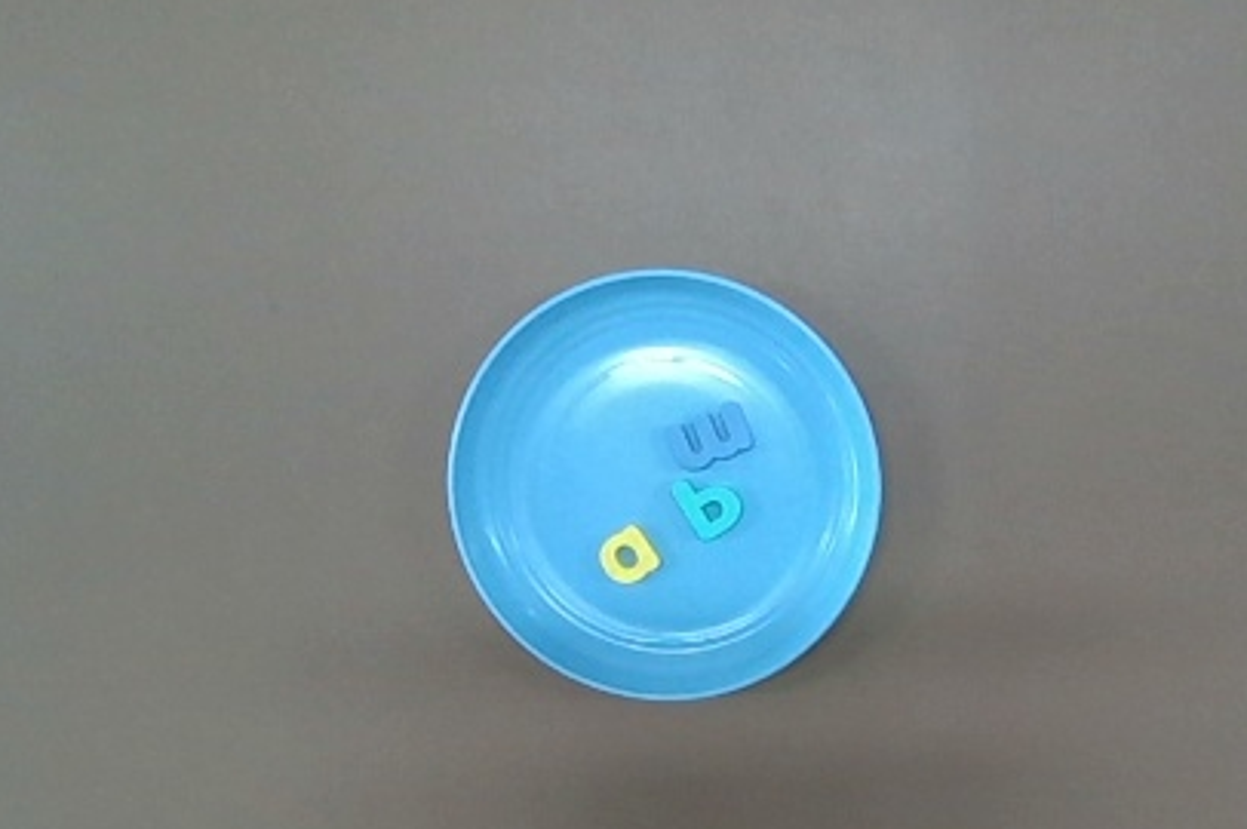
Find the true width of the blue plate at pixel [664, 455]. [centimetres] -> 19.7 centimetres.
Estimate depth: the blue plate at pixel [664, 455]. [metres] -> 0.558 metres.
